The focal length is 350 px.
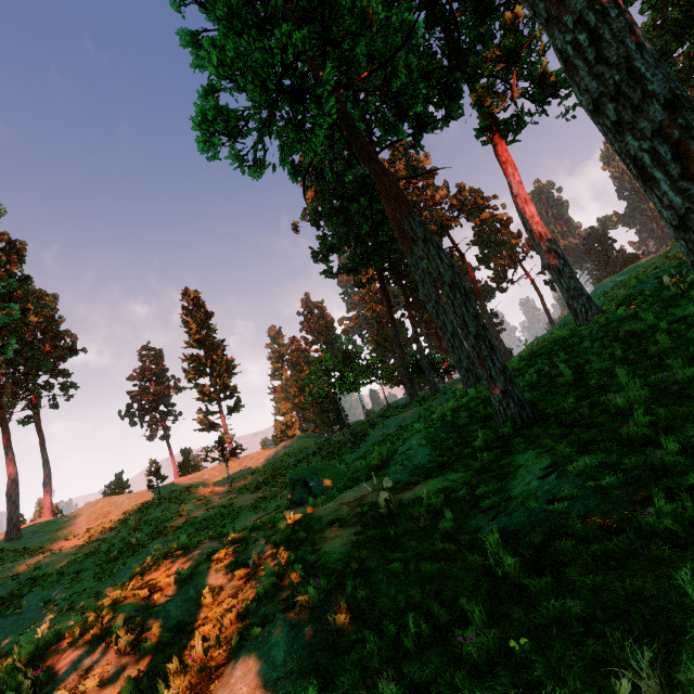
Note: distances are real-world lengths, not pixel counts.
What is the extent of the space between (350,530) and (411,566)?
208 centimetres

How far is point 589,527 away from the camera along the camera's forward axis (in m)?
3.84

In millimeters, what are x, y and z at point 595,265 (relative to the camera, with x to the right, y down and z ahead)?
(48679, -16014, 67875)

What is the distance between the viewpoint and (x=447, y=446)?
29.8ft

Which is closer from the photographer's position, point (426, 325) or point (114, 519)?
point (114, 519)

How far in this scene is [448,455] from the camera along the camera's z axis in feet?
28.2

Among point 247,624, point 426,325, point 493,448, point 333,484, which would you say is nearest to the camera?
point 247,624

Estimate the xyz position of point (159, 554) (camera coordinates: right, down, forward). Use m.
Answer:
(-5.52, 6.13, 10.24)

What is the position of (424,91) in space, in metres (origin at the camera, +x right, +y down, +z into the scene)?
(2.91, -9.59, 13.03)

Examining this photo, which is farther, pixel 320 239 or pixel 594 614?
pixel 320 239

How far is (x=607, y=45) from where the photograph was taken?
583 cm

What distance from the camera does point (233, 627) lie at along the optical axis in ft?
20.7

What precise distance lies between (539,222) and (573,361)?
10385mm

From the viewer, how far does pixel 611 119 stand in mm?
5969

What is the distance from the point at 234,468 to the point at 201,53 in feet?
130

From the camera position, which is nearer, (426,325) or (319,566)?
(319,566)

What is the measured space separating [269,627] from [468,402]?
8.44 meters

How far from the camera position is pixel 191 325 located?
45938mm

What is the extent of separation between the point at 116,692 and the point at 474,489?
23.3 ft

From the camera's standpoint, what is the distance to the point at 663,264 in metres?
16.8

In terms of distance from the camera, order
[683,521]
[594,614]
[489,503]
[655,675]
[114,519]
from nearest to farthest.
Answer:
[655,675]
[594,614]
[683,521]
[489,503]
[114,519]

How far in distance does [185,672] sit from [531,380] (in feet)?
33.5

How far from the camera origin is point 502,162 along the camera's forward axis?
62.3 feet
